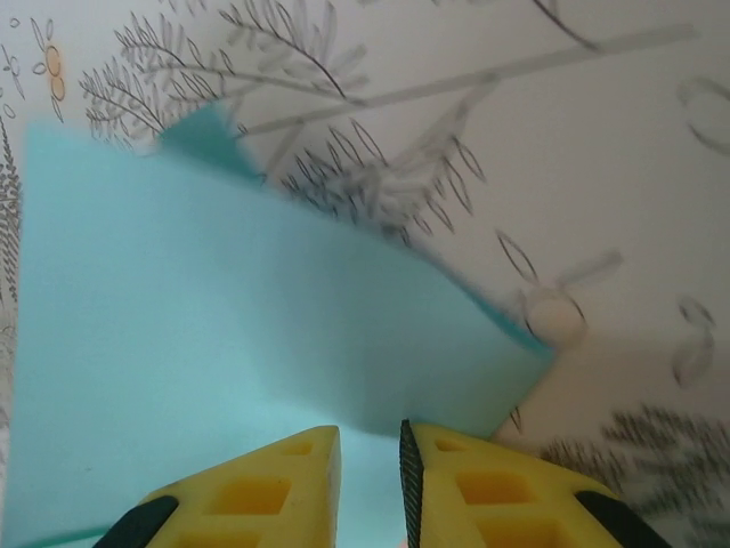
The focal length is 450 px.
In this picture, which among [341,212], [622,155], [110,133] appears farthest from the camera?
[110,133]

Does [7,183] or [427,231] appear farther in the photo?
[7,183]

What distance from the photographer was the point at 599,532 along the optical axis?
53 mm

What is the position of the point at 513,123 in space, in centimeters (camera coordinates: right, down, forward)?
(2.2, -2.3, 6.8)

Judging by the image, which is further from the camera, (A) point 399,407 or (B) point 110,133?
(B) point 110,133

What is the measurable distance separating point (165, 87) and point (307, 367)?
0.262 ft

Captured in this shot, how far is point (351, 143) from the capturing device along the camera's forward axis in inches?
3.36

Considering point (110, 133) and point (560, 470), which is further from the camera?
point (110, 133)

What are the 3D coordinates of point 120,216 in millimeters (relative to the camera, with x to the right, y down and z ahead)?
(-79, -18, 141)

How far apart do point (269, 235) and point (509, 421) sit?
6.4 centimetres

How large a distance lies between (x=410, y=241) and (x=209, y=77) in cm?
6.4

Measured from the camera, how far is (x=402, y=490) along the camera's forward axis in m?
0.097

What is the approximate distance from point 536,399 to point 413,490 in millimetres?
27

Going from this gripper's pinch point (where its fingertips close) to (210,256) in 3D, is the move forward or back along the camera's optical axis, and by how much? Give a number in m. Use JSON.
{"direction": "forward", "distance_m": 0.026}

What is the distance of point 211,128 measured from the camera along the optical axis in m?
0.107

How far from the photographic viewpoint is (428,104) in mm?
75

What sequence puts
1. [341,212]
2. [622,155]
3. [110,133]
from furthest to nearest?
[110,133], [341,212], [622,155]

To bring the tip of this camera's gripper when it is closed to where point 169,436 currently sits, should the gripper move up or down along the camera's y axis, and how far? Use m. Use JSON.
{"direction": "down", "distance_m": 0.023}

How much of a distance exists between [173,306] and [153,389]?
0.136 feet

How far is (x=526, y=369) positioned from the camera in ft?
0.248

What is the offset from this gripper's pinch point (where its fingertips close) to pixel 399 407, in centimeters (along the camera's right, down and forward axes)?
(0.5, -0.8, -0.1)

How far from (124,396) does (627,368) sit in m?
0.175

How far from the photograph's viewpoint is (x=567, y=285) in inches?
2.71

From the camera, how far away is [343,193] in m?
0.089

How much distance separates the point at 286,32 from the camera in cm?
8.8

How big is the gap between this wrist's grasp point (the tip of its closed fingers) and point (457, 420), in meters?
0.019

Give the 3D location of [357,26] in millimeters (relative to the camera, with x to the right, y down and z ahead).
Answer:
(-2, -44, 79)
